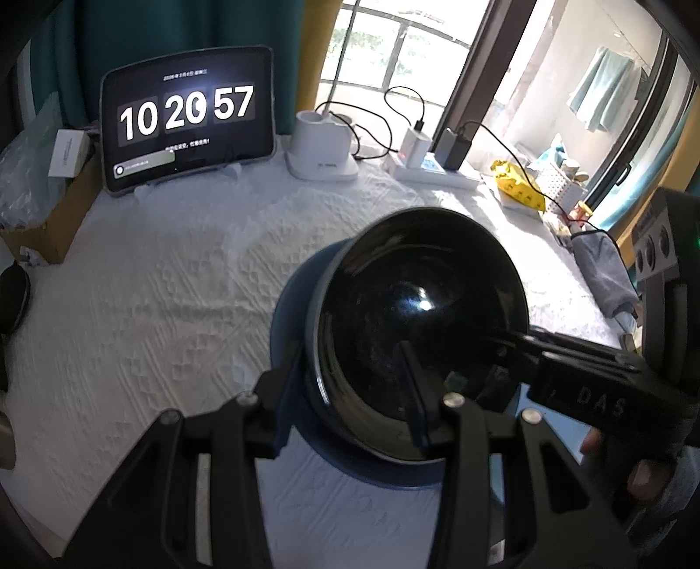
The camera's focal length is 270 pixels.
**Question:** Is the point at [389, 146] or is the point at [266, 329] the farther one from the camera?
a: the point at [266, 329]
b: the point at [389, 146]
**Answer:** b: the point at [389, 146]

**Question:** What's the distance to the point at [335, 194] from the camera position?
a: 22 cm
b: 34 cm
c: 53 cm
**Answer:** b: 34 cm

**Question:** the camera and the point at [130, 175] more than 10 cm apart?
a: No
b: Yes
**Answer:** b: Yes

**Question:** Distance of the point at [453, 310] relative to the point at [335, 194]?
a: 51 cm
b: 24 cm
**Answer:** b: 24 cm

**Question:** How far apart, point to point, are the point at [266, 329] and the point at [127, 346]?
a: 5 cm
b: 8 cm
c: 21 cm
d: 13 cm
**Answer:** d: 13 cm

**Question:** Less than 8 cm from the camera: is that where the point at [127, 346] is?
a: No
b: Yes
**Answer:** a: No

